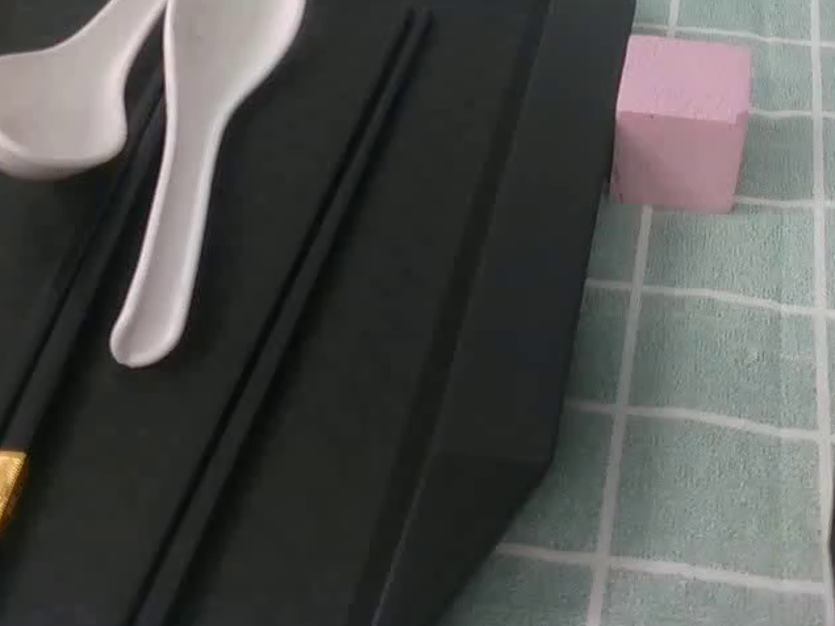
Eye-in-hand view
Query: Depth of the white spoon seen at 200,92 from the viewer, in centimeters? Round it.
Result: About 33 centimeters
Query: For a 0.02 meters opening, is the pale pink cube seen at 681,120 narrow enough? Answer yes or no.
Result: No
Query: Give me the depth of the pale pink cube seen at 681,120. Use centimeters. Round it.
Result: About 31 centimeters
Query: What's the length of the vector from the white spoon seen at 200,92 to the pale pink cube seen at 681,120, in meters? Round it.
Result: About 0.13 meters
